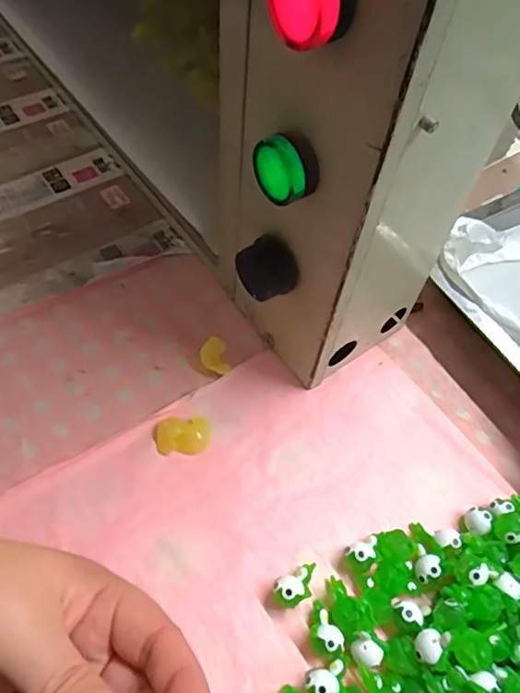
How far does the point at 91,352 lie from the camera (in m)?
0.34

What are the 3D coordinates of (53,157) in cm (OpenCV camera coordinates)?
(-17.3, -15.9, 46.0)

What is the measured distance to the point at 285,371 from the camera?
0.35m

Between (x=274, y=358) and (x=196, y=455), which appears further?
(x=274, y=358)

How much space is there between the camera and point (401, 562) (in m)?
0.28

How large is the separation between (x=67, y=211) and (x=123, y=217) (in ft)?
0.14

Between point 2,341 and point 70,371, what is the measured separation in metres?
0.05

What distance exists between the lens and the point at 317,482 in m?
0.31

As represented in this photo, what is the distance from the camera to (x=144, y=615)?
22.2 cm

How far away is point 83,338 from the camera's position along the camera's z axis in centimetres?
35.0

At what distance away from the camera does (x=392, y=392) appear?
34.2cm

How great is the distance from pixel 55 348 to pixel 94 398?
46mm

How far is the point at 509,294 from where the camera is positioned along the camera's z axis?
0.39 m

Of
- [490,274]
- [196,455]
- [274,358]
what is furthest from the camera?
[490,274]

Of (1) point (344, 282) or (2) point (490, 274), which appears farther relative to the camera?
(2) point (490, 274)

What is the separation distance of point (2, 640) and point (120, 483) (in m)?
0.11

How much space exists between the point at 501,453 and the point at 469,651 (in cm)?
11.9

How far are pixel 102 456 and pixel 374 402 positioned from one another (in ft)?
0.53

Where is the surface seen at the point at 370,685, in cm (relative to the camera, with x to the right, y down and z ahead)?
(5.0, 15.3, 24.8)

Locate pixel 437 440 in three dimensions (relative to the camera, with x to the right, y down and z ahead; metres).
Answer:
(0.105, 0.056, 0.327)

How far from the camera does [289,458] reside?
1.030 ft

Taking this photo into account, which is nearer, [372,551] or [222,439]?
[372,551]

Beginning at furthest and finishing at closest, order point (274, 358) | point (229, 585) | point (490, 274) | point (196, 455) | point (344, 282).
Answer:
point (490, 274), point (274, 358), point (196, 455), point (229, 585), point (344, 282)
